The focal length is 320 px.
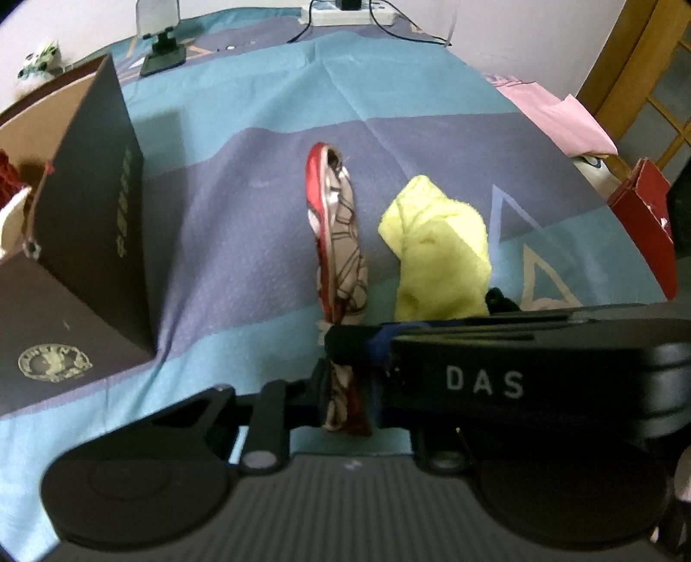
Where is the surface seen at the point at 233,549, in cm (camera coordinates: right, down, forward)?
(-1.9, 3.9, 3.4)

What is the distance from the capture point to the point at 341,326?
0.453 feet

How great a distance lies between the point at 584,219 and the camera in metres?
0.26

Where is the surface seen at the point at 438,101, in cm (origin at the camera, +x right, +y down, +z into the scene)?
(9.6, -21.6, 32.0)

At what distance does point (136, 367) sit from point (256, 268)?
95mm

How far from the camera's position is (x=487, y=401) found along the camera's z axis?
65 millimetres

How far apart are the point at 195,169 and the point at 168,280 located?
0.345 ft

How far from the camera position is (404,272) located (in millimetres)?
174

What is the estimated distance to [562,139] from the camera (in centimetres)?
44.1

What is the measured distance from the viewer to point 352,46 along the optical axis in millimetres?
361

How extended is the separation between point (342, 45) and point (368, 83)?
0.12m

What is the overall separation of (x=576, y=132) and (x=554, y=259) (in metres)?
0.49

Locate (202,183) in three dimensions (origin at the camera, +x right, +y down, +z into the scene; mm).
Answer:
(-114, -77, 212)

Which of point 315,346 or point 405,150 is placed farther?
point 405,150

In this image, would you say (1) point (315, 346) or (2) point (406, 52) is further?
(2) point (406, 52)

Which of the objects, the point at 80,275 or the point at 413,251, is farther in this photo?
the point at 413,251

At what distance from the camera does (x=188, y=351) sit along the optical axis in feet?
0.52

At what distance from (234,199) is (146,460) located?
0.20 m

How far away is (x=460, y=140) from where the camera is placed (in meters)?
0.28

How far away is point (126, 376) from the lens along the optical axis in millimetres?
144

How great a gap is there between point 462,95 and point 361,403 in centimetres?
38.0

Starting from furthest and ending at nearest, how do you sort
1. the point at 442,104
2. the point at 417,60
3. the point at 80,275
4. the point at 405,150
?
1. the point at 417,60
2. the point at 442,104
3. the point at 405,150
4. the point at 80,275

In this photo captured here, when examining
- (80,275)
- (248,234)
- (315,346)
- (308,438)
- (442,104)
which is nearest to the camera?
(80,275)
